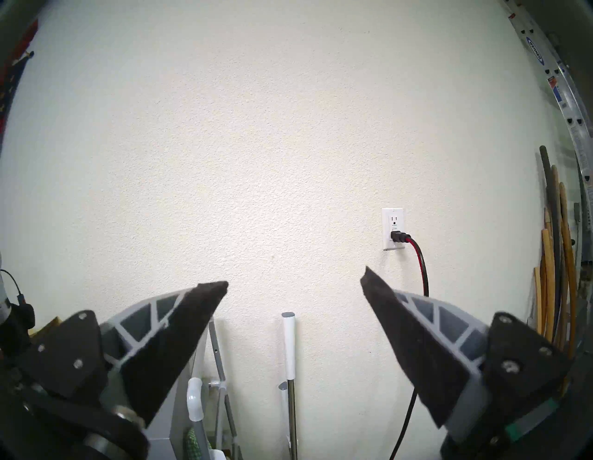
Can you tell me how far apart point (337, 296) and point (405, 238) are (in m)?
0.224

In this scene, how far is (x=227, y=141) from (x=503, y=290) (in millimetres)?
1057

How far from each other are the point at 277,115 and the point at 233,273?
396 mm

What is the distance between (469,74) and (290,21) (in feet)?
2.223

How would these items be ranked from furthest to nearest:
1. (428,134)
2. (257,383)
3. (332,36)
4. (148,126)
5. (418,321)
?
(428,134), (332,36), (257,383), (148,126), (418,321)

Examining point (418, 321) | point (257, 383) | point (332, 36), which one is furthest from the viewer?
point (332, 36)

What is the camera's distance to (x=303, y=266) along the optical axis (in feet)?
1.810

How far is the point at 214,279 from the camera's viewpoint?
0.508m

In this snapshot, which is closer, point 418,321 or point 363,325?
point 418,321

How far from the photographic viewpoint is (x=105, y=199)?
1.502 feet

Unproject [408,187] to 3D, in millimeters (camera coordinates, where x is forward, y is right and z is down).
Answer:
(614, 325, -105)

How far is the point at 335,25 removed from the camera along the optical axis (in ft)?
1.874

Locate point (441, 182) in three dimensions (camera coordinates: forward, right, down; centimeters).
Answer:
(63.8, 44.5, -12.8)

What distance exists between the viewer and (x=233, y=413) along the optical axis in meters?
0.509

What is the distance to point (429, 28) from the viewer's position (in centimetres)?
64.7

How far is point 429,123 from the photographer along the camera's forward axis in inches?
24.91

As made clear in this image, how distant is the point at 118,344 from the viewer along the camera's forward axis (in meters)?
0.061

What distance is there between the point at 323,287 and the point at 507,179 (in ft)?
2.676

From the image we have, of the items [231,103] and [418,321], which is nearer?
[418,321]

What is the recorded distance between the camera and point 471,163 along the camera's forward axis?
0.669m

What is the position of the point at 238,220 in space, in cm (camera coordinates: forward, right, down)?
(52.1, -12.8, -1.2)

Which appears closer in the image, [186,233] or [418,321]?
[418,321]

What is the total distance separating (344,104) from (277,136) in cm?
20.5
